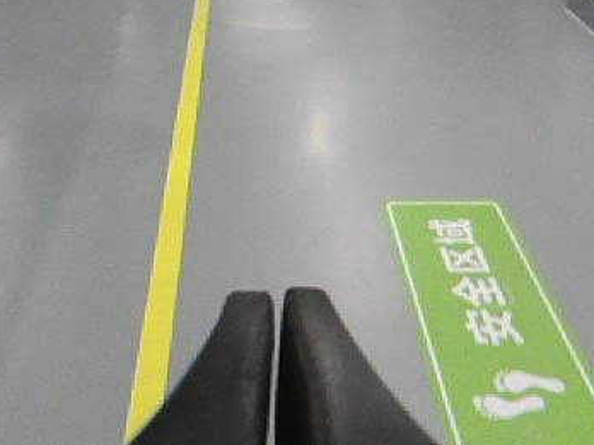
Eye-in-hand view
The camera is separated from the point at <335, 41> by 2.91 m.
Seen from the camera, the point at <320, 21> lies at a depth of 3.07 m.
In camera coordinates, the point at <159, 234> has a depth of 1.84 m.
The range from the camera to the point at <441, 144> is 2.26 m.
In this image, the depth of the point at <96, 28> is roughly 2.94 m.
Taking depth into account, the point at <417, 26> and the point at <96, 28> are 1.17 m apart.
